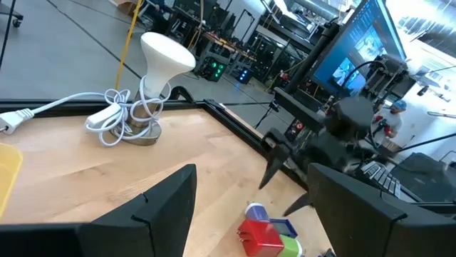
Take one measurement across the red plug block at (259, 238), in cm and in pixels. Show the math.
Physical span ≈ 6.2 cm
Edge pixels: (239, 238), (279, 238)
Span in pixels = 279 - 239 = 40 px
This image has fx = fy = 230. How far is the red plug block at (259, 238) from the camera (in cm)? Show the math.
Depth = focal length × physical span / span in pixels = 230 × 6.2 / 40 = 35.6 cm
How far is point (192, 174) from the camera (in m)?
0.096
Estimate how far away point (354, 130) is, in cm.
37.7
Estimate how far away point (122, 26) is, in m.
4.647
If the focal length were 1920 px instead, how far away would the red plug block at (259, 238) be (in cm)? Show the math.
Depth = focal length × physical span / span in pixels = 1920 × 6.2 / 40 = 297.6 cm
